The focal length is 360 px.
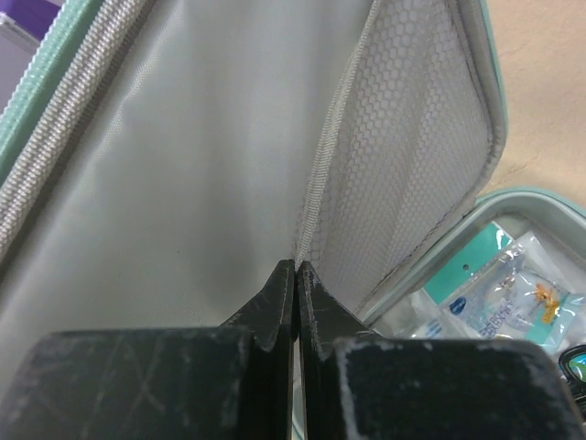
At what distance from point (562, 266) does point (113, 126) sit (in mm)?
294

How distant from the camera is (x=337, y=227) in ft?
0.508

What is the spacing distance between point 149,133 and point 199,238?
0.043 m

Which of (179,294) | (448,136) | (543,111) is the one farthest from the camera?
(543,111)

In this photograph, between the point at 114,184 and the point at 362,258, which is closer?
the point at 114,184

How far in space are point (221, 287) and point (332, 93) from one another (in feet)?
0.294

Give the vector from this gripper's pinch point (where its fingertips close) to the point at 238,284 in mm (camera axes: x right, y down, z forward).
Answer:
(-25, 7, 6)

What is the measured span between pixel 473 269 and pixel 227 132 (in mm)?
223

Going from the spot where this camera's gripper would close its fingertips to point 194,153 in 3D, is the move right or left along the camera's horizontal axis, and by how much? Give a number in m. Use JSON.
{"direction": "left", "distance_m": 0.035}

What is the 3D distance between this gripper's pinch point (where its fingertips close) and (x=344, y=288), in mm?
50

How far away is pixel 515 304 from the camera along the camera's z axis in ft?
0.849

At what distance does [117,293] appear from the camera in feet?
0.428

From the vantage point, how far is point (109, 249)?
0.123 m

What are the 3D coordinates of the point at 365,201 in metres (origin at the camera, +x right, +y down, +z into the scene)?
(0.029, -0.011, 0.159)

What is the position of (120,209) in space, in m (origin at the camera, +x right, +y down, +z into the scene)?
(-0.060, -0.005, 0.120)

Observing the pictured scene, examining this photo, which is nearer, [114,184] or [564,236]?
[114,184]

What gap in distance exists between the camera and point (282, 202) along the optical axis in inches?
5.72

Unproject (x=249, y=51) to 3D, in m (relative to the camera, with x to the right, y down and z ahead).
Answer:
(-0.017, -0.058, 0.119)

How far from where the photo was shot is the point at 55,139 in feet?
0.327

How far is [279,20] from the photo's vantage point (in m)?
0.117

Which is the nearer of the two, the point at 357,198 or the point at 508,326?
the point at 357,198

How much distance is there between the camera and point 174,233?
13.4 centimetres

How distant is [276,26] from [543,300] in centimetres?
25.3

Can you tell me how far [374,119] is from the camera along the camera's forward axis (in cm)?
14.0

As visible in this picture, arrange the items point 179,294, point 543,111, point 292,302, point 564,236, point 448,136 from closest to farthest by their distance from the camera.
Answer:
point 292,302, point 179,294, point 448,136, point 564,236, point 543,111

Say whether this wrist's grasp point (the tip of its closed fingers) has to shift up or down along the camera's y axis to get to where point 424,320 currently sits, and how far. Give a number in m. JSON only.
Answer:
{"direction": "down", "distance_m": 0.059}
